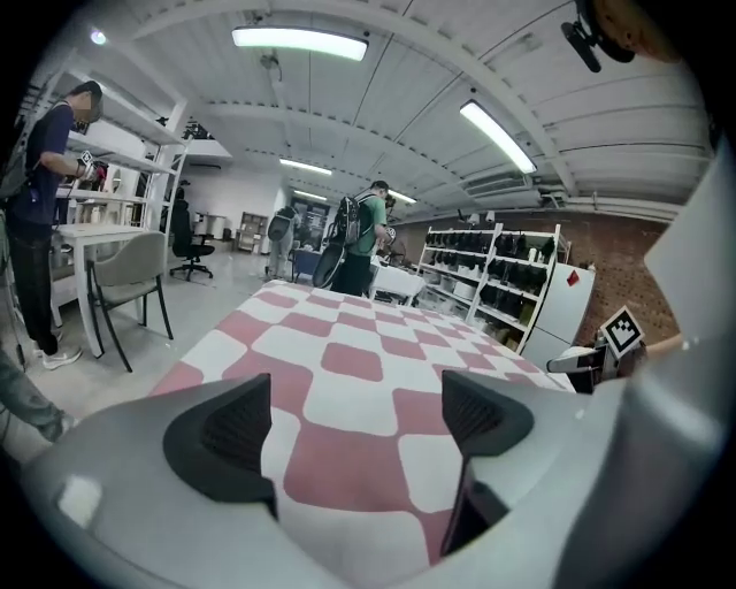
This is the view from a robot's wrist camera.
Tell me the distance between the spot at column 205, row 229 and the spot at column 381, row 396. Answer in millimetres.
around 6571 mm
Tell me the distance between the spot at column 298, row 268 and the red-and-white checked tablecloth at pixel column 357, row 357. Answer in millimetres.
around 3371 mm
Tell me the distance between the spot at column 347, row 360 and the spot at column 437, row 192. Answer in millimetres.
around 4827 mm
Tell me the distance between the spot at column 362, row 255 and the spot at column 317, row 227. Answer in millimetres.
around 3729 mm
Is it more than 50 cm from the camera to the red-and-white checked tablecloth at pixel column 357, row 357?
no
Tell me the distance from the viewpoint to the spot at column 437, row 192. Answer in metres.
around 3.834 m
